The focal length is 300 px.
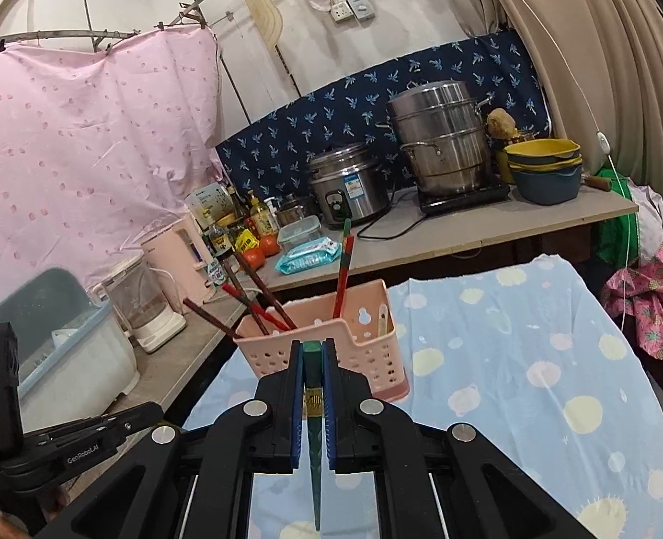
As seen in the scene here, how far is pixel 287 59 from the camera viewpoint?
109.0 cm

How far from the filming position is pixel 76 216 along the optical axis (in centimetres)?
61.2

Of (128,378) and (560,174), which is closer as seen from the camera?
(128,378)

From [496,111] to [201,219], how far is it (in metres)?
1.201

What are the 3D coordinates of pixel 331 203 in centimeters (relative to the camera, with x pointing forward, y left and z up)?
(96.0, -0.2, 21.7)

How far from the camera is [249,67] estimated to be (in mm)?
1135

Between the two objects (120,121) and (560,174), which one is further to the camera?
(120,121)

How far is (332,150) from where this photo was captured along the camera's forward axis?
0.957 m

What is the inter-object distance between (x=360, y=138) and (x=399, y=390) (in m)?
1.018

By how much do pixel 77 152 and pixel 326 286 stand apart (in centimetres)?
87.7

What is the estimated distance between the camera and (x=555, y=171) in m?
0.544

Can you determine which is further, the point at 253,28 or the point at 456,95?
the point at 253,28

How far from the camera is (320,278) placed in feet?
2.448

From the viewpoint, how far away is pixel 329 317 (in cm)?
37.3

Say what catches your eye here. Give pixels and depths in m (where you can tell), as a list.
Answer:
- pink perforated utensil holder (364,357): 0.325 m
- green chopstick (316,462)

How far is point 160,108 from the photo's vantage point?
0.932 m

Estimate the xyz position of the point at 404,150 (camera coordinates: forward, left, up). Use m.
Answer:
(0.820, -0.219, 0.354)

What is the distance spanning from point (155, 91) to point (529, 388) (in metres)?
1.431
